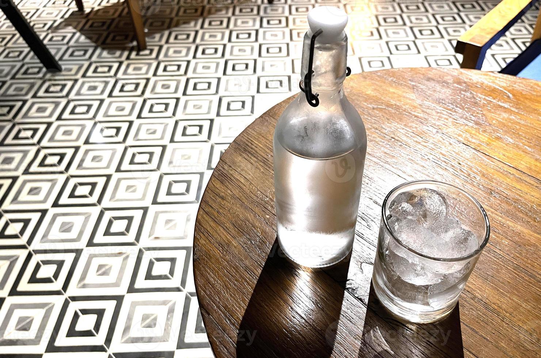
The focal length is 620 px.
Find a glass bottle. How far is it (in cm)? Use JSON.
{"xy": [320, 153], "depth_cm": 50.1}
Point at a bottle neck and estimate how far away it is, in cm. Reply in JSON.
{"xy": [326, 63], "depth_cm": 45.2}
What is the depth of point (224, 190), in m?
0.65
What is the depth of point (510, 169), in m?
0.65
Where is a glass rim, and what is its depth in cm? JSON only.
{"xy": [426, 255], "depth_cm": 46.6}
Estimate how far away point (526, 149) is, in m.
0.68
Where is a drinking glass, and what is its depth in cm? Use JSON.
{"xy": [422, 271], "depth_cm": 49.3}
